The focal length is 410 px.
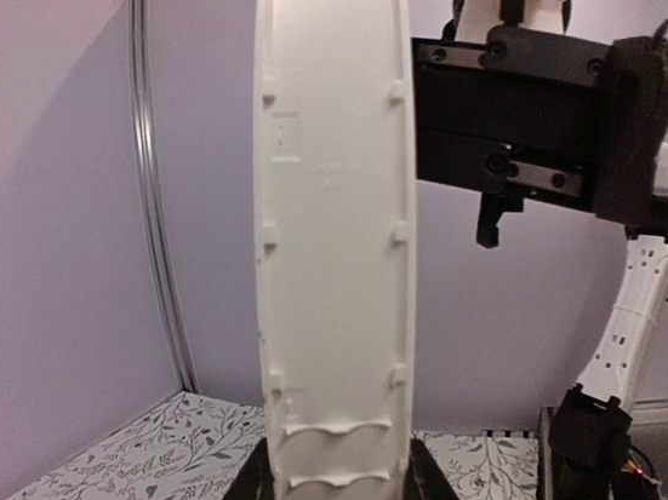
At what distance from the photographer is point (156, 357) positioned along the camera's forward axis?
31.98 inches

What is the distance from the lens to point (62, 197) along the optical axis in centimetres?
62.2

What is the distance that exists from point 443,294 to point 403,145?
568 mm

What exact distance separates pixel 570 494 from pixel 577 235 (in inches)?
13.53

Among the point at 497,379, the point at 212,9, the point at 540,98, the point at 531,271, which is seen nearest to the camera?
the point at 540,98

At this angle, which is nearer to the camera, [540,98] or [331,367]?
[331,367]

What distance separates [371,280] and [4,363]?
700 millimetres

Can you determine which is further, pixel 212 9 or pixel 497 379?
pixel 212 9

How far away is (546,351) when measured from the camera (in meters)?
0.561

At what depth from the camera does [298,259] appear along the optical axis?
6.9cm

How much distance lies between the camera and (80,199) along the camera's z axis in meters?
0.661

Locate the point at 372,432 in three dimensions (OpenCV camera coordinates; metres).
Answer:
(0.007, 0.035, 0.074)

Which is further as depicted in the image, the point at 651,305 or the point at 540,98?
the point at 651,305

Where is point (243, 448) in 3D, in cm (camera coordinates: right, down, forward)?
(-14.7, 32.0, 60.4)

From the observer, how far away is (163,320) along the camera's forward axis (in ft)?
2.756

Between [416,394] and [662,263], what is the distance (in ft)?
1.449

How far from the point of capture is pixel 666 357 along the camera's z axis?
19.16 inches

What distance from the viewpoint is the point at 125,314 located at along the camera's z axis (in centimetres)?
74.7

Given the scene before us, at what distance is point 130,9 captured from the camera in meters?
0.733

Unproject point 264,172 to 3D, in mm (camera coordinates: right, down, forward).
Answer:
(-11, -13, 67)

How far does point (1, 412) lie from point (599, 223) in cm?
94.3

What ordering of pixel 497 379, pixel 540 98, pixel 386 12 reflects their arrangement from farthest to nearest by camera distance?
pixel 497 379 → pixel 540 98 → pixel 386 12

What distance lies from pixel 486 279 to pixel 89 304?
682 mm
